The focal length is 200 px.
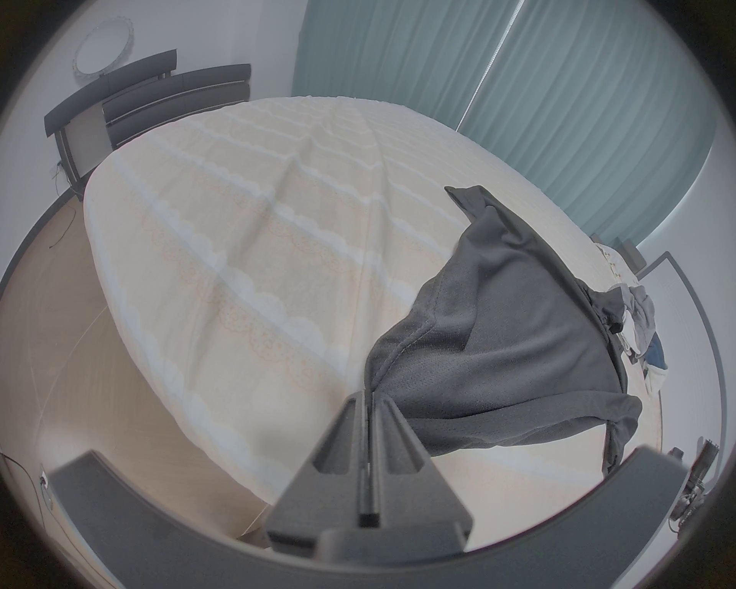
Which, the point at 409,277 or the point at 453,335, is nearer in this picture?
the point at 453,335

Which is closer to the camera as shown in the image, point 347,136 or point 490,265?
point 490,265

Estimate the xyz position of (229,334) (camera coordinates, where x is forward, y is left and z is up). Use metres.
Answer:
(0.100, 0.080, -0.024)

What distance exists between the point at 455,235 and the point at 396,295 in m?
0.127

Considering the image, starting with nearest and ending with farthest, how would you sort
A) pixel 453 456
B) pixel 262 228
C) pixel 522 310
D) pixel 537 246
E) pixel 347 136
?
pixel 453 456 < pixel 262 228 < pixel 522 310 < pixel 537 246 < pixel 347 136

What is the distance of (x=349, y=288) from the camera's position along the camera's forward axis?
0.139 m

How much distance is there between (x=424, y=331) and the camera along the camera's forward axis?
0.117m

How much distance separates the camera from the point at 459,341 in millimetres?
125

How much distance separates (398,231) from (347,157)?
152 millimetres

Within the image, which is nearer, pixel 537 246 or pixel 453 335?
pixel 453 335

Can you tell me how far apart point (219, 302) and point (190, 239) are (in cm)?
6.8

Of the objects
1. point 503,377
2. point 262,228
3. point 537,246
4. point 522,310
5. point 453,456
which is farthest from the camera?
point 537,246

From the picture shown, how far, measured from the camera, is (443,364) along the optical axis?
4.41 inches

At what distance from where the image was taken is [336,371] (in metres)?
0.108

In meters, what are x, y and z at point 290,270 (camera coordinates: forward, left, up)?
(0.133, 0.054, 0.016)

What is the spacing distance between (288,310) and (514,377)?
169mm

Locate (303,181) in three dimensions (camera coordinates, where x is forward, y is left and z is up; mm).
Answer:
(190, 68, 120)

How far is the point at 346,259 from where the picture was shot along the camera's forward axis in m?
0.151

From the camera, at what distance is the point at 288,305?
0.393 feet

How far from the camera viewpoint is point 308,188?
18.6 cm

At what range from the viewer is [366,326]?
12.6cm

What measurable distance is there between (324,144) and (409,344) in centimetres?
30.1

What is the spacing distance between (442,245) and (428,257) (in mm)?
31
